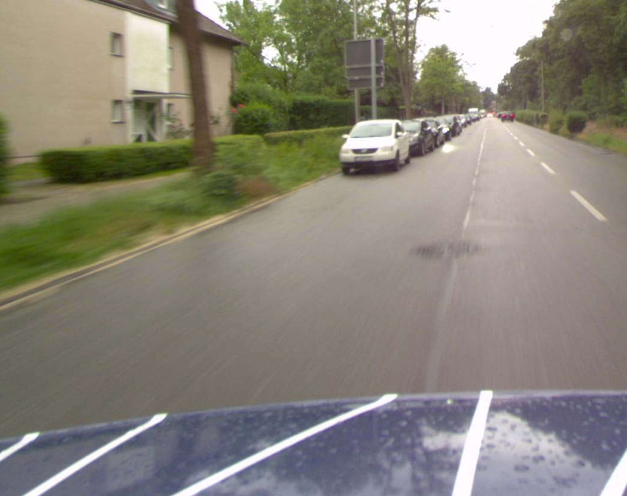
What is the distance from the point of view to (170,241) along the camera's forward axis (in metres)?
8.95

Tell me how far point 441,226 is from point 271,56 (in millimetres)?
53875

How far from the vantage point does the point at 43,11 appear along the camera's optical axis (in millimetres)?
20283

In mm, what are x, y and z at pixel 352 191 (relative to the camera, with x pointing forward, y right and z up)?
(12931, 944, 1245)

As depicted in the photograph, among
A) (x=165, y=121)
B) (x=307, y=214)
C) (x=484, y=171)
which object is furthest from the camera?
(x=165, y=121)

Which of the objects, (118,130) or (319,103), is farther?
(319,103)

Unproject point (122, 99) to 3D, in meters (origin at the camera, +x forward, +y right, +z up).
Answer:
(24.20, -7.15, 5.98)

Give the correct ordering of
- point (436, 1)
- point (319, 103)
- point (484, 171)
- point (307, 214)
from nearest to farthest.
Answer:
1. point (307, 214)
2. point (484, 171)
3. point (436, 1)
4. point (319, 103)

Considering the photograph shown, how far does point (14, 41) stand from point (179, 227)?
13543mm

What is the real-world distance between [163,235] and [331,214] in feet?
8.52

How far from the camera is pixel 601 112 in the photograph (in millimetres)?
47251

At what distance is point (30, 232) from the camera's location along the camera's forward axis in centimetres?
930

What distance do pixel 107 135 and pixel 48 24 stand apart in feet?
14.9

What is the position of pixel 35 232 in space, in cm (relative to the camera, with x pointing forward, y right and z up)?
(925, -359, 36)

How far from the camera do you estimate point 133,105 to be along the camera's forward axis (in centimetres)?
2505

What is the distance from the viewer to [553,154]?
1808 centimetres

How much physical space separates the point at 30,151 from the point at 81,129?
6.98 ft

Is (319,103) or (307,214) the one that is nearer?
(307,214)

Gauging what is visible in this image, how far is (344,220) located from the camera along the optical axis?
9.45m

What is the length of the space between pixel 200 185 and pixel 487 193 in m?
5.45

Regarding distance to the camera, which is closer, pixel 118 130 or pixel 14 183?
pixel 14 183

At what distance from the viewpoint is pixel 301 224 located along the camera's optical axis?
944 centimetres

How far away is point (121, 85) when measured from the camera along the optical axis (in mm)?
24027
